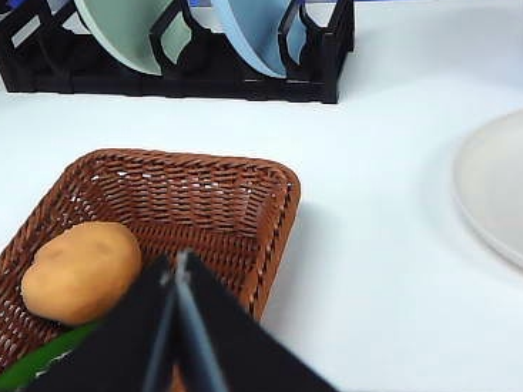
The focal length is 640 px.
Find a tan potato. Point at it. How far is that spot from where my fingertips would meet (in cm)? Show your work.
Where the fingertips would meet: pixel (181, 300), depth ≈ 12.3 cm
Tan potato: pixel (81, 272), depth ≈ 41.4 cm
Ahead = object depth − fingertip depth = 41.4 − 12.3 = 29.1 cm
Right of the fingertips ≈ -6.2 cm
Down from the fingertips ≈ 5.2 cm
Total distance = √(ahead² + right² + down²) = √(29.1² + (-6.2)² + 5.2²) = 30.2 cm
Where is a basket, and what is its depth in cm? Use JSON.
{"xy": [227, 208], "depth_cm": 49.4}
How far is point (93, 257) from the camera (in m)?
0.423
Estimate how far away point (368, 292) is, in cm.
44.6
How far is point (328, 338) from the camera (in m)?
0.424
